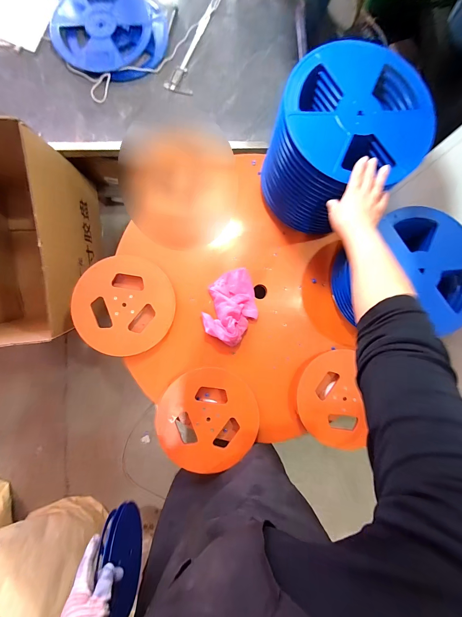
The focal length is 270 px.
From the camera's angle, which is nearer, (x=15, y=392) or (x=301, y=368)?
(x=301, y=368)

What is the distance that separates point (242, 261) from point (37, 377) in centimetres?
105.8

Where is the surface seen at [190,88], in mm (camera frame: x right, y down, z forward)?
(-133, -714, 871)

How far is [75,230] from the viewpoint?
89.7 centimetres

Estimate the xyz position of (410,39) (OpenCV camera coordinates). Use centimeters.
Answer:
(83.7, -125.6, 125.0)

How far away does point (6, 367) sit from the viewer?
114.6 centimetres

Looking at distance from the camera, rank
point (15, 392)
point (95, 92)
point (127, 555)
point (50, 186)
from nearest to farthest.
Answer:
point (127, 555) → point (50, 186) → point (95, 92) → point (15, 392)

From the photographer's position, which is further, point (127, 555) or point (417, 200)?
point (417, 200)

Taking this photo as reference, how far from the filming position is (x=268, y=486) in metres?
0.56

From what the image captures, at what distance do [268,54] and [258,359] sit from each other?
1017 mm

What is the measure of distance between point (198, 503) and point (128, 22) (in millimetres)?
1387

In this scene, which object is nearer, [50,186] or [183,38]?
[50,186]

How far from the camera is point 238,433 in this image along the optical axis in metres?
0.73

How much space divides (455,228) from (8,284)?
1524mm

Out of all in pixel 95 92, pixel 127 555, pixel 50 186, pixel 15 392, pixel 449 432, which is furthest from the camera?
pixel 15 392

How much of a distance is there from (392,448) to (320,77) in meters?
0.71

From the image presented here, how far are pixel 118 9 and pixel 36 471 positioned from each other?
1744 mm

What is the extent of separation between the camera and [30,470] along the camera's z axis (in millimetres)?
1163

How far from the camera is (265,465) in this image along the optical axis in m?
0.62

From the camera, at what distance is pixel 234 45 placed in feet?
2.96

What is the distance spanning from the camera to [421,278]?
653 mm

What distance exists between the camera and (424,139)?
1.891 ft

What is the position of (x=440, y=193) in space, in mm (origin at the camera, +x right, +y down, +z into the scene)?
(620, -339, 792)
